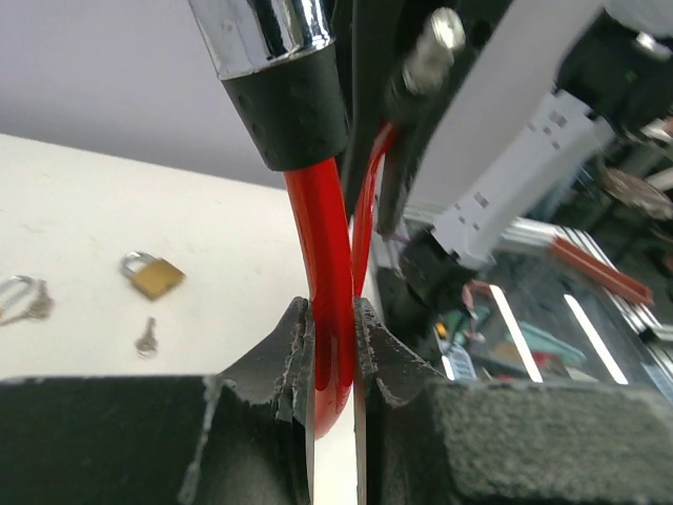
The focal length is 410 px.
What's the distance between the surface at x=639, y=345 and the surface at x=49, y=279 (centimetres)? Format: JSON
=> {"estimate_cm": 88.6}
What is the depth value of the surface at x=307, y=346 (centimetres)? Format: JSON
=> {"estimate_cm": 10.5}
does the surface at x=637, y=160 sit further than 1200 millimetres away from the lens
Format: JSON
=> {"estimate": true}
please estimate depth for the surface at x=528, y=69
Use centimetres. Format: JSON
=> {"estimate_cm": 65.5}
